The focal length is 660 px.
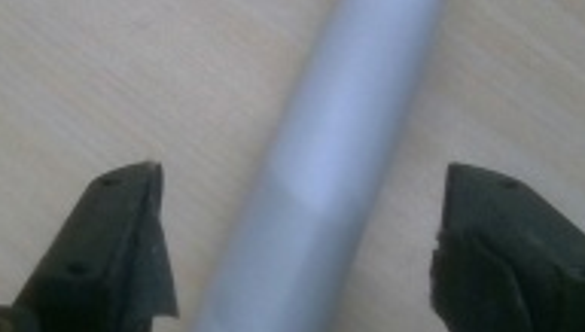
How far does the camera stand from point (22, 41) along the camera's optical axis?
0.526 feet

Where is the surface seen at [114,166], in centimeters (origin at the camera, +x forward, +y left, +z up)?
(15.4, 4.2, 0.0)

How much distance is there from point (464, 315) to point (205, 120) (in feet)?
0.29

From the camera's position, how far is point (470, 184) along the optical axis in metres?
0.09

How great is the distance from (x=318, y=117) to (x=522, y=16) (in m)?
0.06

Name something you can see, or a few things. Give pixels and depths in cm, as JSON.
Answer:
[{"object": "toothbrush", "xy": [324, 169], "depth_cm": 13.7}]

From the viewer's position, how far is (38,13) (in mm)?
162

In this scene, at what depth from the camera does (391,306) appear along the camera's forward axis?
14.9 cm

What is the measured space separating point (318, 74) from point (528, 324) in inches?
3.34

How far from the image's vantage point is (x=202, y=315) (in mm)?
134

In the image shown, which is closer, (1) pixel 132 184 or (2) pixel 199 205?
(1) pixel 132 184

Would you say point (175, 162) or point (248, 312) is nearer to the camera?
point (248, 312)

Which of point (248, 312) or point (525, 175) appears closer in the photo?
point (248, 312)

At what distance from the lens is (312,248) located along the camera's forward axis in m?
0.13

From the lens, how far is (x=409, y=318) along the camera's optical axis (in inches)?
5.86

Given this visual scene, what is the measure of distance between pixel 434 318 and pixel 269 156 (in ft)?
0.17

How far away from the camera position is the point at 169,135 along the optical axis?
0.16 meters

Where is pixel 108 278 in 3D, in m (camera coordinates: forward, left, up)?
(0.068, 0.019, -0.012)
